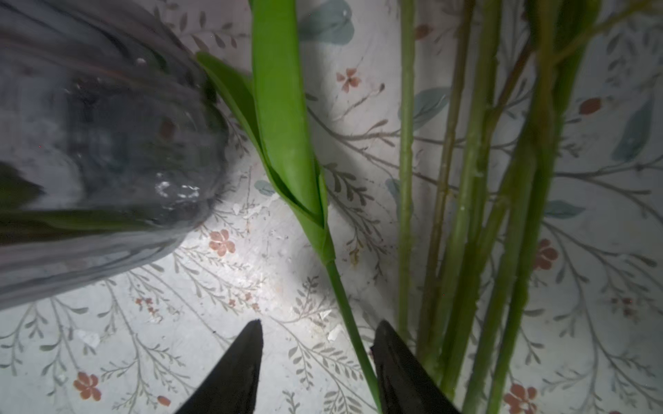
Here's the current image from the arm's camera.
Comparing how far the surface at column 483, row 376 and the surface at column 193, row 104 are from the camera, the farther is the surface at column 483, row 376.
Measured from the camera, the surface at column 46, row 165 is 4.9 centimeters away.
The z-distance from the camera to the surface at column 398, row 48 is 10.9 centimeters.
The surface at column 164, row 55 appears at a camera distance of 7.7 centimeters.
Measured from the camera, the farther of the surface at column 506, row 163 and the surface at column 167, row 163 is the surface at column 506, row 163.
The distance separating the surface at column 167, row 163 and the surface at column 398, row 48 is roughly 10.8 centimeters.
